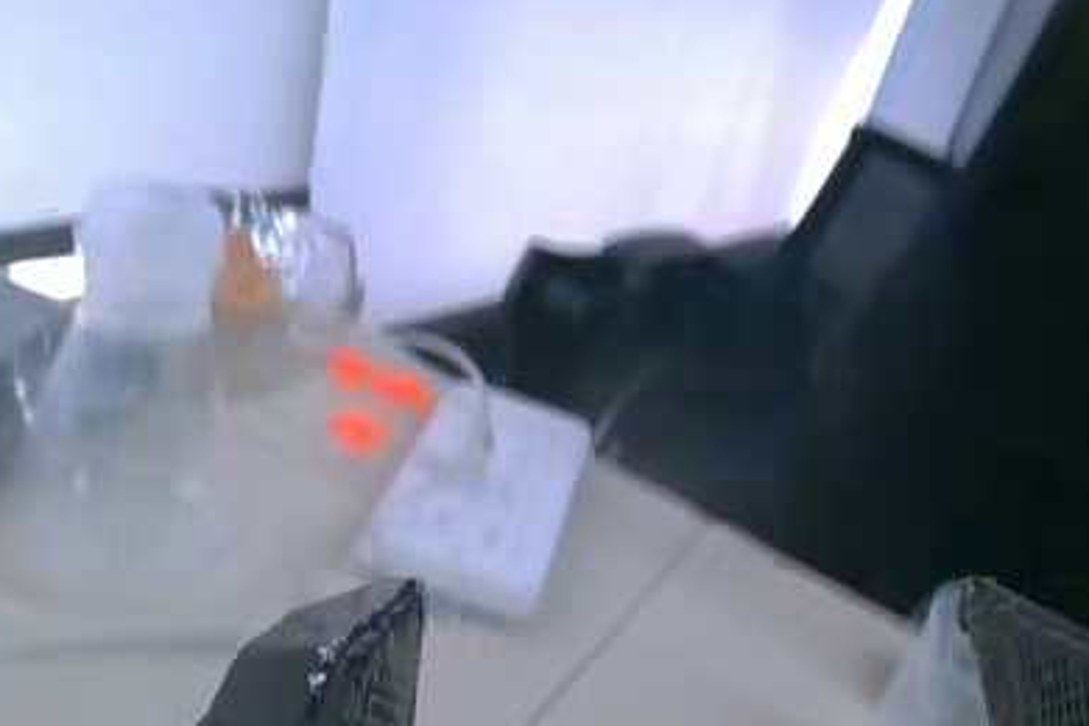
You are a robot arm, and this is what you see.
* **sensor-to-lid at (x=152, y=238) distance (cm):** 43.6
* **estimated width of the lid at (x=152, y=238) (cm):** 5.2
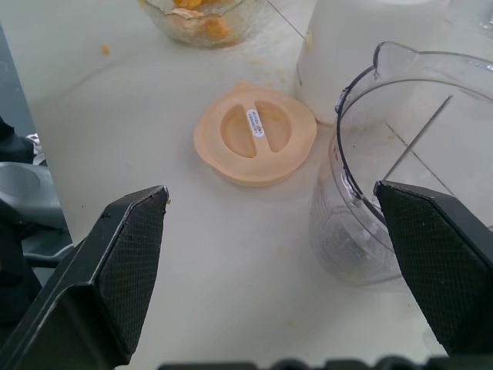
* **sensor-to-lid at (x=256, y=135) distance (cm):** 31.4
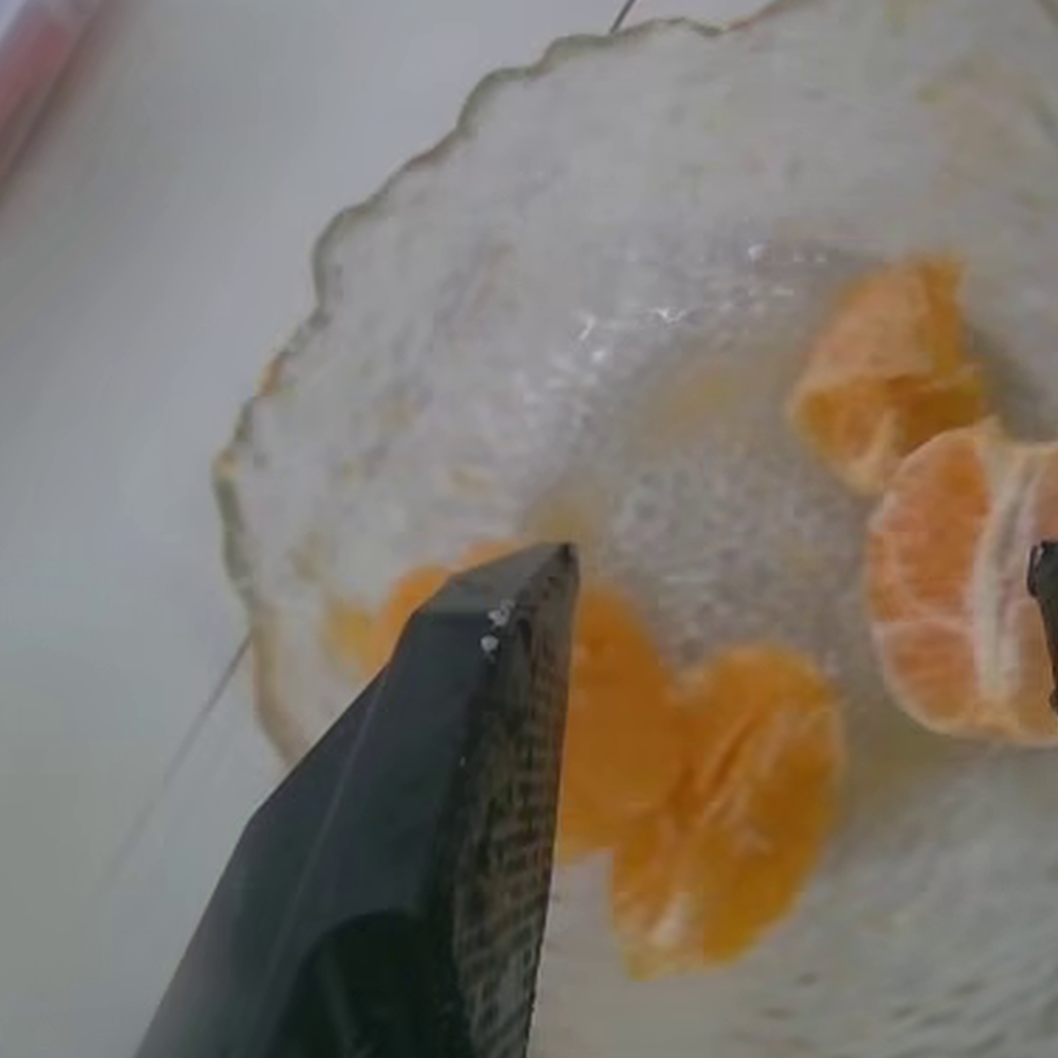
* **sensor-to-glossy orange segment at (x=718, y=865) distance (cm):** 18.5
